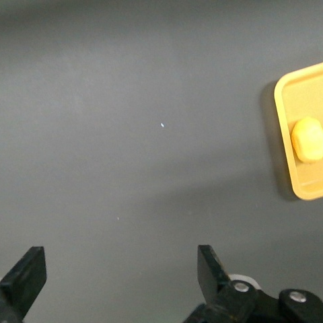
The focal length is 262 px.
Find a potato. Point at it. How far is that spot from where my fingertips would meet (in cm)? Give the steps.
Where the fingertips would meet: pixel (122, 262), depth ≈ 16.4 cm
Potato: pixel (309, 138), depth ≈ 50.5 cm
Forward = object depth − fingertip depth = 50.5 − 16.4 = 34.1 cm
Right of the fingertips ≈ 34.3 cm
Down from the fingertips ≈ -11.2 cm
Straight-line distance = √(forward² + right² + down²) = √(34.1² + 34.3² + (-11.2)²) = 49.6 cm
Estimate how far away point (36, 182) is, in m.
0.567
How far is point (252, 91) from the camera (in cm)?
52.8
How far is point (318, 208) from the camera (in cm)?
57.8
